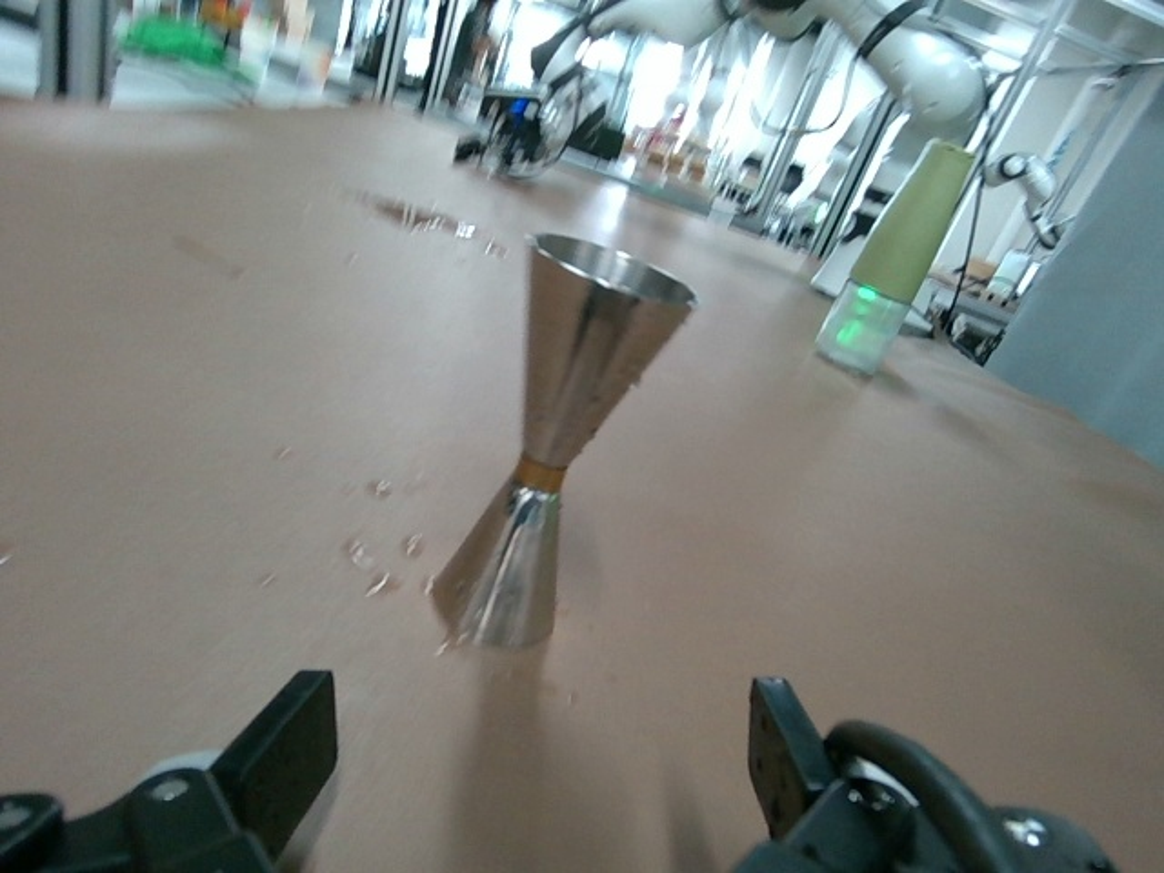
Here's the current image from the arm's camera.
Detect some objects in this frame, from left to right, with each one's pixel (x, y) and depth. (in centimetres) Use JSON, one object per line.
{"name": "silver metal jigger", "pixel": [597, 315], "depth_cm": 17.0}
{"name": "green bottle", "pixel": [899, 251], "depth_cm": 69.5}

